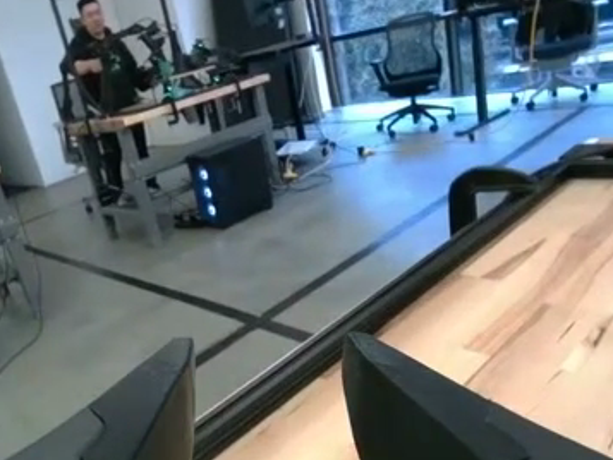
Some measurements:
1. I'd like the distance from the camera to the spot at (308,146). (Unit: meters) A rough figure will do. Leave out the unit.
4.70
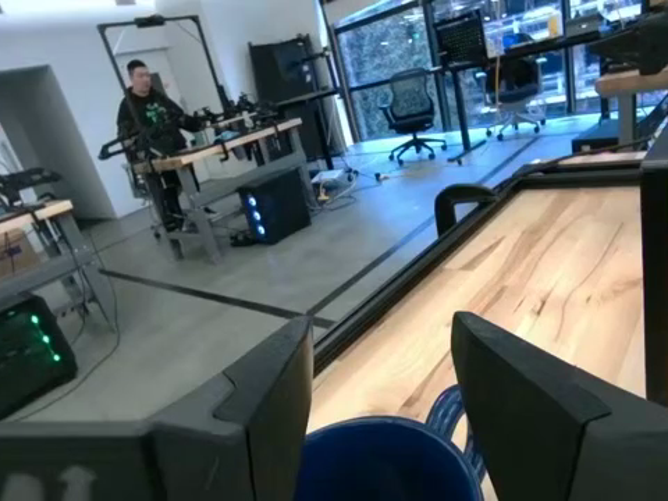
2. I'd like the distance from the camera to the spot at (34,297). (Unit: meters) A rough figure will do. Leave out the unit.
2.29
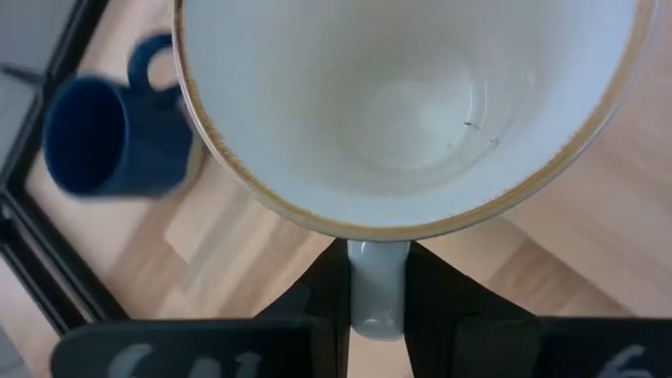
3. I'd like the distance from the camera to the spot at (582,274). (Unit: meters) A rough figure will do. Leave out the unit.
0.20
